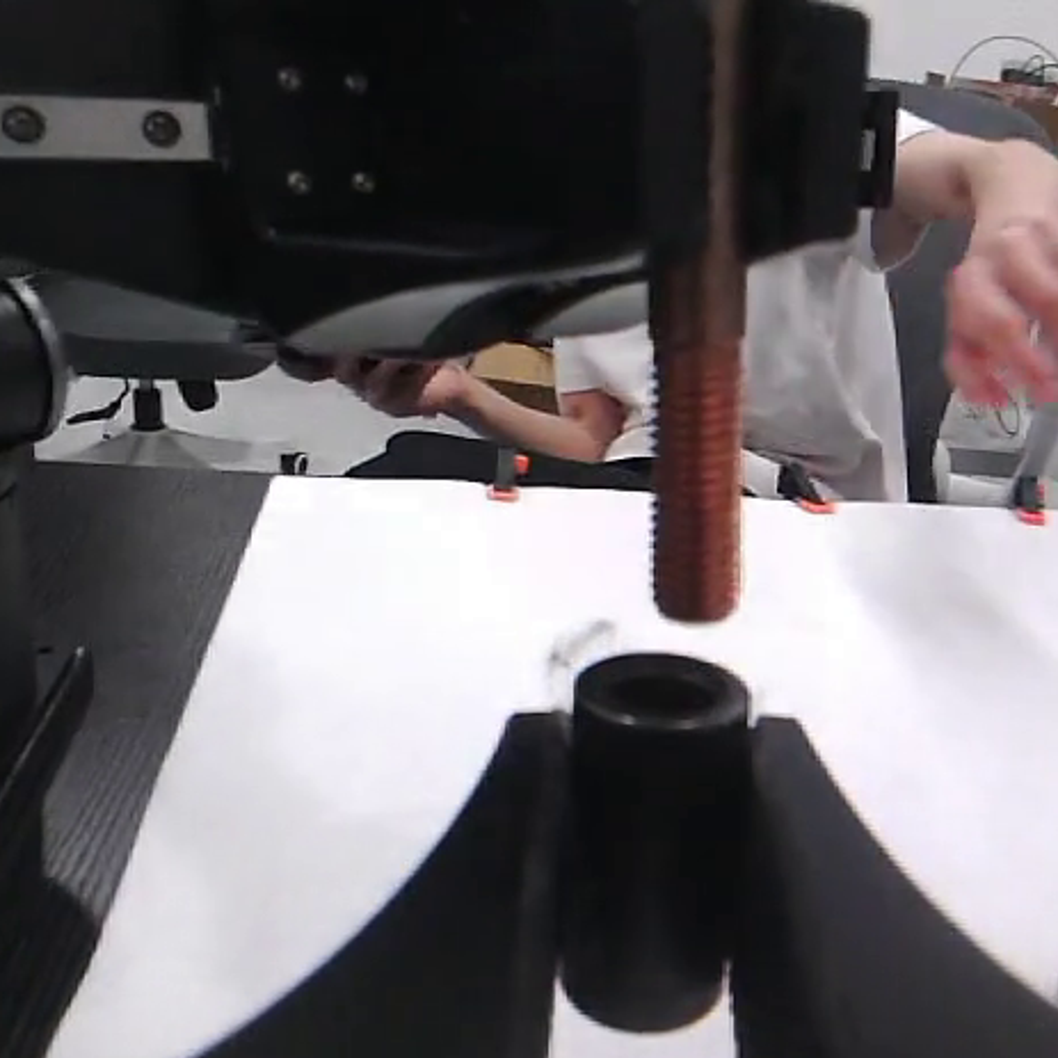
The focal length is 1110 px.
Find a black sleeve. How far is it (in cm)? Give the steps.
Pixel: (656, 789)
Opposite edges: (642, 1033), (669, 655)
Apparent size = √((669 − 642)² + (1033 − 655)²) = 379 px
Real size ≈ 3.8 cm
Depth = focal length × real size / apparent size = 1110 × 3.8 / 379 = 11.1 cm
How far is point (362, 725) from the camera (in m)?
0.423
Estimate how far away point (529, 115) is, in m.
0.114
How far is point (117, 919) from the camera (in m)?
0.325
